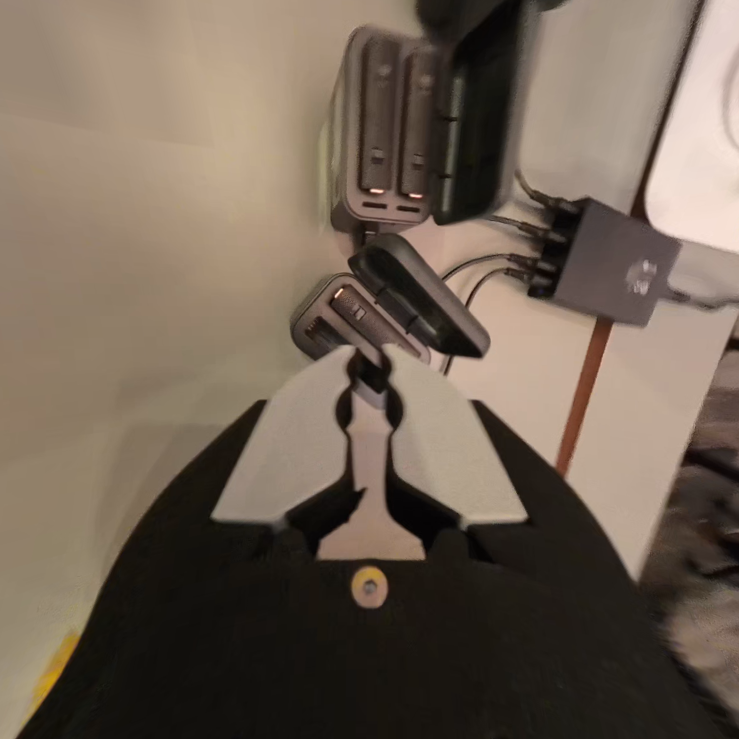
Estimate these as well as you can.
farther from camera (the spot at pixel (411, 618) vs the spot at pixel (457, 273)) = the spot at pixel (457, 273)
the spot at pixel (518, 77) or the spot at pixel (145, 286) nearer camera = the spot at pixel (518, 77)
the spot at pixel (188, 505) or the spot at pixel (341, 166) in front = the spot at pixel (188, 505)
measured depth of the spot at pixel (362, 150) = 143 millimeters
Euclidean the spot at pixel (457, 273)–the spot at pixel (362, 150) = 109 millimeters
